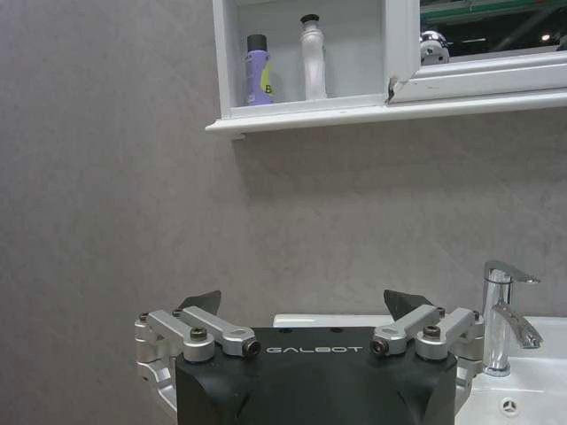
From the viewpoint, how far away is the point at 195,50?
0.696 m

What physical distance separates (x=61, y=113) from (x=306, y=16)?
0.570m

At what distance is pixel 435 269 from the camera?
65.4 centimetres

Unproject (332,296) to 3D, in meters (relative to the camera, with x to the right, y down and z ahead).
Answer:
(0.095, 0.160, 0.698)

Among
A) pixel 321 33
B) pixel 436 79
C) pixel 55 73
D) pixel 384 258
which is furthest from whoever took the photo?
pixel 55 73

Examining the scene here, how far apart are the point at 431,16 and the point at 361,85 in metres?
0.153

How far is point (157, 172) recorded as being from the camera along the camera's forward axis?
739 millimetres

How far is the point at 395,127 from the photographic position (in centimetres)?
63.2

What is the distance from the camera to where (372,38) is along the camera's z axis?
24.83 inches

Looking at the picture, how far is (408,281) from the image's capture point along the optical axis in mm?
666

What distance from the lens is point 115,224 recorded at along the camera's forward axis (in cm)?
77.3

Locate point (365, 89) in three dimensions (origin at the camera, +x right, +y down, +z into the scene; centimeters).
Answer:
(14.9, -23.7, 64.5)

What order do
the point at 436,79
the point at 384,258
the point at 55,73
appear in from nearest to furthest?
the point at 436,79, the point at 384,258, the point at 55,73

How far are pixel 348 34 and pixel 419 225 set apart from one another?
37.7 centimetres

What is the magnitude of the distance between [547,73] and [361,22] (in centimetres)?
31.1

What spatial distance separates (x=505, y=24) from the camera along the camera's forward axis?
53.2 centimetres

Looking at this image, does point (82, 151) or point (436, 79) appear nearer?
point (436, 79)

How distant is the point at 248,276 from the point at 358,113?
394 millimetres

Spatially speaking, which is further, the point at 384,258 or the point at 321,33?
the point at 384,258

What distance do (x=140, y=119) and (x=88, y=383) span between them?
65.8cm

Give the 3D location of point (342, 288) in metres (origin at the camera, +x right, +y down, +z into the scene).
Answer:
(0.113, 0.142, 0.692)

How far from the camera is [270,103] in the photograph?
61.2 cm
